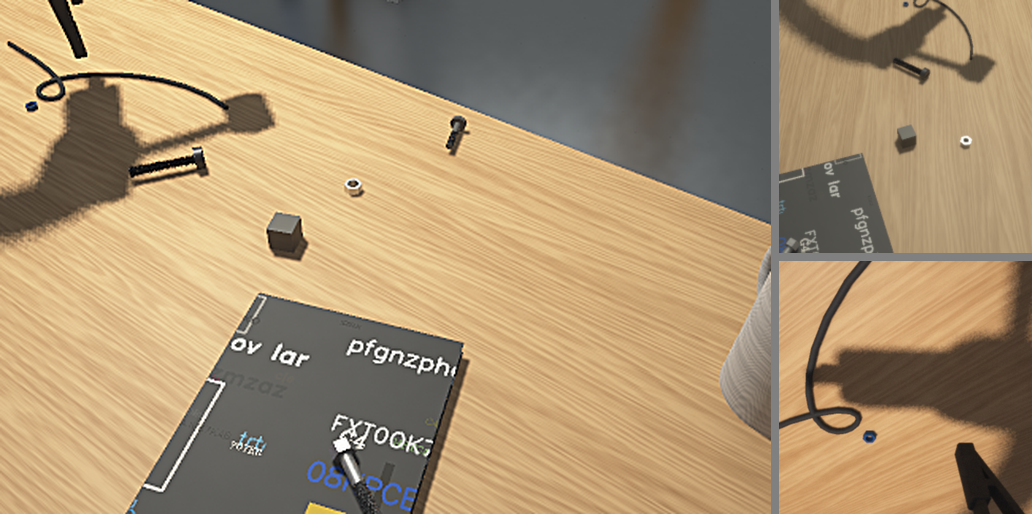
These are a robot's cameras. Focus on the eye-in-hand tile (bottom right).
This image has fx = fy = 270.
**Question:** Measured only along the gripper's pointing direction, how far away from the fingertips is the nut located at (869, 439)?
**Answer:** roughly 0.068 m

